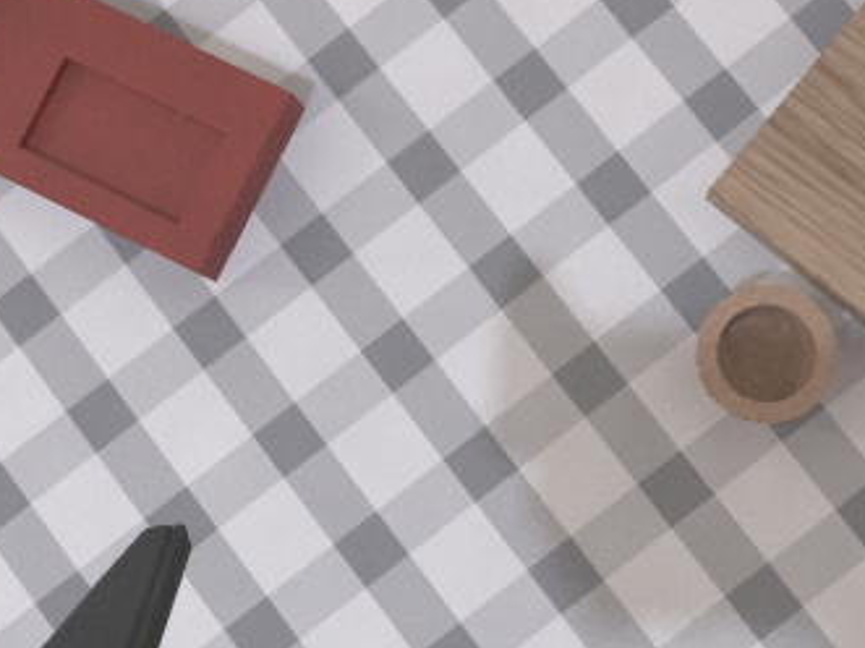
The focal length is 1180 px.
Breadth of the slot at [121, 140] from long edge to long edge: 25 mm
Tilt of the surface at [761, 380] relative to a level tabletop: 0 deg
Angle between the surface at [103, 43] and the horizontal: 0 deg
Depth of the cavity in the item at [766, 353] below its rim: 10 mm
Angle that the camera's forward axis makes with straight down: 11 deg
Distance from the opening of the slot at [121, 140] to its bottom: 3 mm
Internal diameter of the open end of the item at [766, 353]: 23 mm
